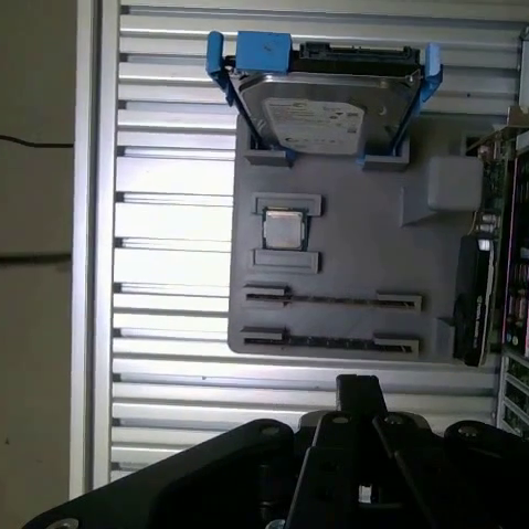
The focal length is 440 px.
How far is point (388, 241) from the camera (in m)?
0.367
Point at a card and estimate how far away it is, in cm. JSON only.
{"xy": [475, 304], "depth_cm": 30.0}
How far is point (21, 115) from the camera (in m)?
1.143
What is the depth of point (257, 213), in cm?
36.0
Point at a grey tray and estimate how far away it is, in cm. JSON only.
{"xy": [348, 249], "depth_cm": 36.8}
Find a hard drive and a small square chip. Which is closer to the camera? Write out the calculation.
Hard drive: pixel (320, 110), depth ~ 25.9 cm
Small square chip: pixel (283, 231), depth ~ 36.0 cm
Compare the depths: 25.9 < 36.0
Closer to the camera: hard drive
